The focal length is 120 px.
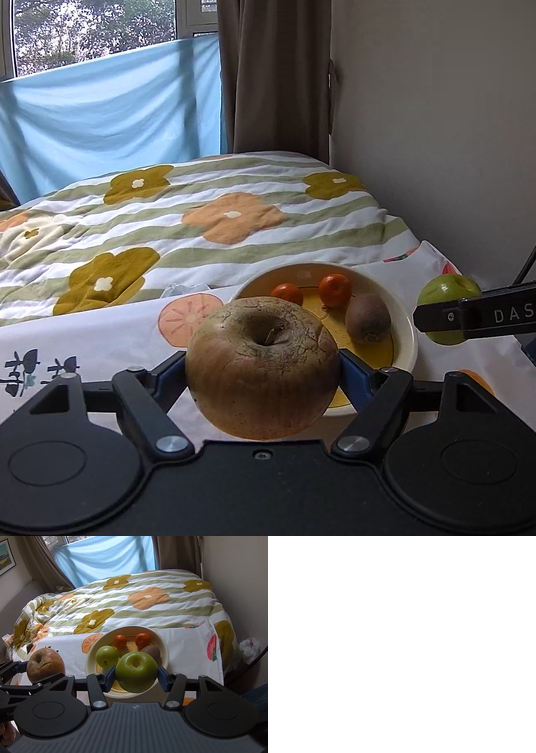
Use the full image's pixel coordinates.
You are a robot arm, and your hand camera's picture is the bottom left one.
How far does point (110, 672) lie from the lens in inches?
4.58

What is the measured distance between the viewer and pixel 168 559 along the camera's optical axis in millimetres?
1133

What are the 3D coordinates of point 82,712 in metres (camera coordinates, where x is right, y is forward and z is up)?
(-0.025, 0.047, -0.035)

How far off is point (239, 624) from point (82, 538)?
1.877 meters

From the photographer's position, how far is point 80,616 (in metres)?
0.890

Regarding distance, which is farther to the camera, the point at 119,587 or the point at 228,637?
the point at 119,587

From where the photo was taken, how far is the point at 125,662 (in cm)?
12.5

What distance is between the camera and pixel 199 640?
0.994 feet

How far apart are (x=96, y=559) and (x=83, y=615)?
950 millimetres

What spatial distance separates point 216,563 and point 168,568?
1.918 feet

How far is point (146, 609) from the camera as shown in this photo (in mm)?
755

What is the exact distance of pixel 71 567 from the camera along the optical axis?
1.366 meters

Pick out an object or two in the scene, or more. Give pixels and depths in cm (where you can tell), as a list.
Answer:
- smaller green apple (106, 656): 27.4 cm
- flowered quilt (142, 602): 80.0 cm
- large green apple (136, 672): 11.6 cm
- kiwi (151, 652)
- fruit-printed white cloth (184, 642): 31.4 cm

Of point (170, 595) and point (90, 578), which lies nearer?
point (170, 595)

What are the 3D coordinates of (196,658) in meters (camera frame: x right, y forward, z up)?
(0.147, 0.274, -0.048)

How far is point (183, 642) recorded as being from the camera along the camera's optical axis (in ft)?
1.035

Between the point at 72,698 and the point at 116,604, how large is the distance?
0.840 metres
